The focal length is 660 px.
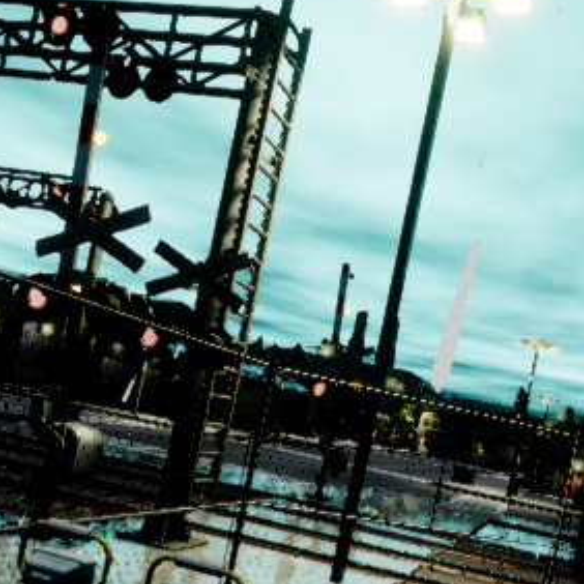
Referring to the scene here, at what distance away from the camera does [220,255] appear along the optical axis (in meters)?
11.6

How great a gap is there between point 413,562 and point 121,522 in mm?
5599

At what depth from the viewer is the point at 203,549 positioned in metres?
10.9

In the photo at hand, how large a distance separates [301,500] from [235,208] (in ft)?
31.9

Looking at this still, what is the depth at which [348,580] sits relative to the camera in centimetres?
1020

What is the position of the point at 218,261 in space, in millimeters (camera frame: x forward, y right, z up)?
(11124, -1056, 358)

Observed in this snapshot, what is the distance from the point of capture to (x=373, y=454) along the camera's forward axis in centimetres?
6888

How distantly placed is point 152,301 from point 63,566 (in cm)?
5956

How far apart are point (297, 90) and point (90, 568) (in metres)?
10.3

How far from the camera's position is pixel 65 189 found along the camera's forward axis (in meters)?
24.9

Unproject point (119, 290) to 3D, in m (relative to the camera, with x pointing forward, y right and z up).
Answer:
(10.42, -2.39, -0.11)

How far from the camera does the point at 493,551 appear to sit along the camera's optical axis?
1558cm

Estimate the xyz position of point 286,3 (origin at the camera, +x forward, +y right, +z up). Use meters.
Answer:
(12.00, 0.08, 4.42)

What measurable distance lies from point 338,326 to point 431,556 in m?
9.51

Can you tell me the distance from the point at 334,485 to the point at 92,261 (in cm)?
1976

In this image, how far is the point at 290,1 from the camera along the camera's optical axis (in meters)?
12.0

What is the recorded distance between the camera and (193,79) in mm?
13355

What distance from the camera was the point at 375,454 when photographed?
69978mm
